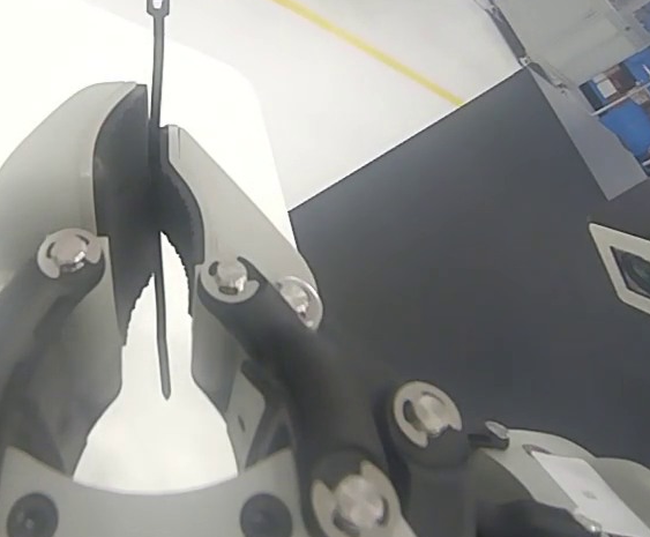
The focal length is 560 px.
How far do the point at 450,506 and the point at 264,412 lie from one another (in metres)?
0.024

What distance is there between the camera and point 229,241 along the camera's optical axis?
0.328 feet

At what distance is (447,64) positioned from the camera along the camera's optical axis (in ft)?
12.599

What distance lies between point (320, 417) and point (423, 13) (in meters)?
4.379

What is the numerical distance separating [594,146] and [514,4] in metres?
5.175

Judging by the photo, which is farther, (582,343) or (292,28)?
(292,28)

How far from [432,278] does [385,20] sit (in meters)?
2.959

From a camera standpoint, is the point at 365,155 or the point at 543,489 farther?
the point at 365,155

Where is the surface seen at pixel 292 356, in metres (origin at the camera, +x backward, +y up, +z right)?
(-0.080, -0.012, -0.005)

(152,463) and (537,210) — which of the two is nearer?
(152,463)

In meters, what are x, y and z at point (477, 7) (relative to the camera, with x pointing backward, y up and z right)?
(-5.229, 2.371, 1.433)

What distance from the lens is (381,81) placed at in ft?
9.543

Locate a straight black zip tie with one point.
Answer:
[157, 72]

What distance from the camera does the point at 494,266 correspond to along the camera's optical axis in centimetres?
80.2

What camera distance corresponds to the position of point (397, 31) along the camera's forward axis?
343.4 centimetres

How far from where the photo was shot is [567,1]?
16.697 feet

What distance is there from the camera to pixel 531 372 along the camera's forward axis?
764mm

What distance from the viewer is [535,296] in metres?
0.769
